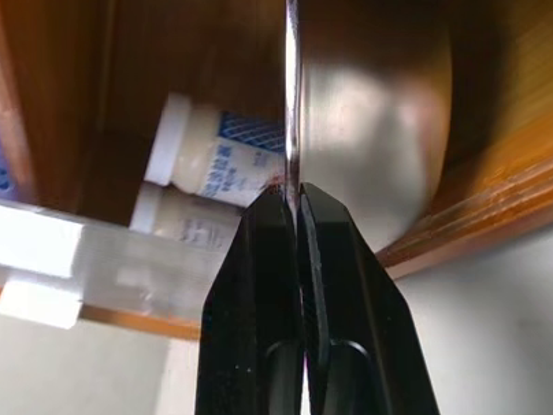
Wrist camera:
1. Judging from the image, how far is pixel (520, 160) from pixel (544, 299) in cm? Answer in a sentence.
It's about 4.1cm.
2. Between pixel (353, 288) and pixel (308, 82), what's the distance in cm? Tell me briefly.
Close to 5.3cm.
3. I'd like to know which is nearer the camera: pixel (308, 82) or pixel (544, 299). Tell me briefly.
Looks like pixel (308, 82).
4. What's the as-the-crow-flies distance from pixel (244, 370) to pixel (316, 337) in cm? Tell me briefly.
About 1.2cm apart.
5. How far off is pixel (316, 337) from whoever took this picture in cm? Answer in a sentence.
It's roughly 7.7cm from the lens.
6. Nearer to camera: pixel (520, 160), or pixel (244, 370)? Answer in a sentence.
The nearer one is pixel (244, 370).
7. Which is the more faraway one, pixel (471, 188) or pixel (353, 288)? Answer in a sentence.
Pixel (471, 188) is farther.
